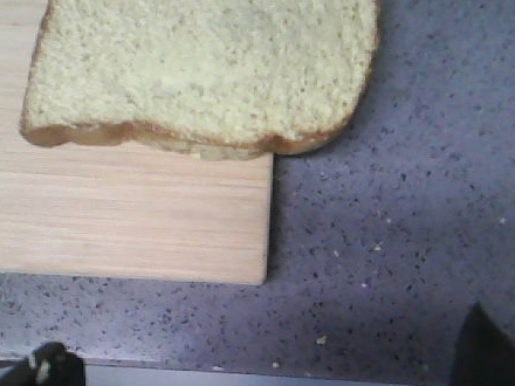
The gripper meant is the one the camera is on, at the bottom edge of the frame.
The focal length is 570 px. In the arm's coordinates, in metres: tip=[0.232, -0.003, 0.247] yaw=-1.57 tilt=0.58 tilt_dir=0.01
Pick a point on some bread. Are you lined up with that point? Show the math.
Bread: pixel (200, 50)
Where the gripper would land: (269, 367)
Gap right in the picture: about -0.026 m
Gap up in the picture: about 0.131 m
Picture right, in the arm's axes = (cos(yaw), sin(yaw)) = (cos(-1.57), sin(-1.57)) = (0.001, -1.000)
Picture up, in the arm's axes = (-sin(yaw), cos(yaw)) = (1.000, 0.001)
Move = gap right * picture right + gap up * picture up = -0.026 * (0.001, -1.000) + 0.131 * (1.000, 0.001) = (0.131, 0.026) m
Goal = tip + move = (0.232, -0.003) + (0.131, 0.026) = (0.363, 0.023) m
Length of the move = sqrt(0.131^2 + 0.026^2) = 0.134 m
Lined up (within 0.02 m)? 0.134 >= 0.02, so no
